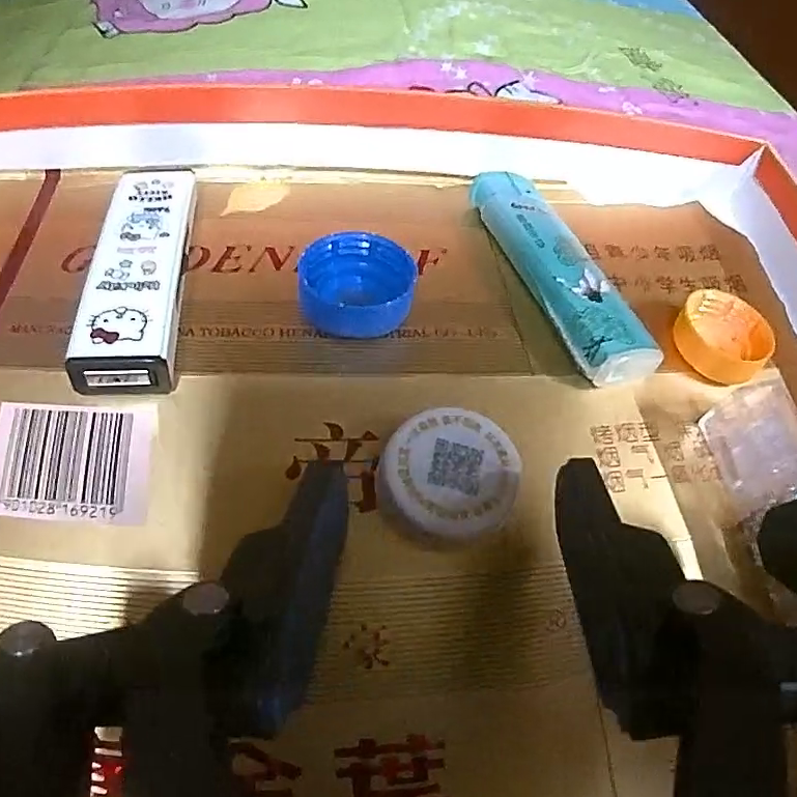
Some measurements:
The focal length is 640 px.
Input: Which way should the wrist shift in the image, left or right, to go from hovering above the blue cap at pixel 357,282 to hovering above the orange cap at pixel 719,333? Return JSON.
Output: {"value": "right"}
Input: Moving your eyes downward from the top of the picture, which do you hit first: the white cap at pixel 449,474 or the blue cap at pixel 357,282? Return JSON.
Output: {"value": "the blue cap"}
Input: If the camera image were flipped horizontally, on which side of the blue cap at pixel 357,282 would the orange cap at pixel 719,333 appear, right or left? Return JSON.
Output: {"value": "left"}
